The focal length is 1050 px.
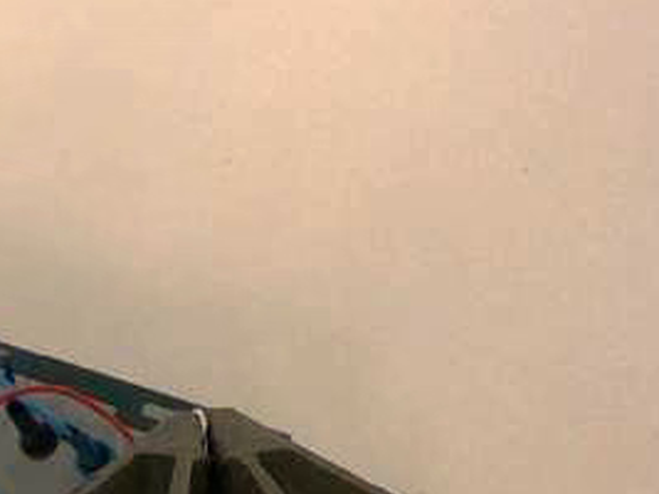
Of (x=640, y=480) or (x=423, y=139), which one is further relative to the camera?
(x=423, y=139)

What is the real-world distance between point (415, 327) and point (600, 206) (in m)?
0.10

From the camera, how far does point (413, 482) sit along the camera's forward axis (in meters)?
0.43

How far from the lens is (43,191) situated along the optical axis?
1.714 ft

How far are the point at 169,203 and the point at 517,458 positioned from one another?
201 millimetres

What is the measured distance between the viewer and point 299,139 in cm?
52.7

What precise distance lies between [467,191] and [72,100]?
0.21 meters

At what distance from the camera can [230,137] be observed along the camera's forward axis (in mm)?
532

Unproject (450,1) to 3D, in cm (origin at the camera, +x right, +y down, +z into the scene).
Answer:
(6.0, -12.7, 56.8)

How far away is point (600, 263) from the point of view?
0.48m

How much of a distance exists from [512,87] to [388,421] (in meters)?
0.18

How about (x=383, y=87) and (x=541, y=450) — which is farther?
(x=383, y=87)

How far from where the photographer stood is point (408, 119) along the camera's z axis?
1.736ft

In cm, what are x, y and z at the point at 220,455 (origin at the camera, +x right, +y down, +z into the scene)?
(-1.3, 2.5, 12.5)

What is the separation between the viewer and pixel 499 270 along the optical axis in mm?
481

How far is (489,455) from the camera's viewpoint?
436 mm

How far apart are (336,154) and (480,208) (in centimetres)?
7.4

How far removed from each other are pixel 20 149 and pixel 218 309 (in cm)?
15.0

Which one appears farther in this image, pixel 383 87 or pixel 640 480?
pixel 383 87

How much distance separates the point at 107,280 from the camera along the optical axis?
0.49m

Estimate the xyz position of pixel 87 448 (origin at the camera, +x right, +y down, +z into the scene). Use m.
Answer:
(-0.084, 0.070, 0.354)
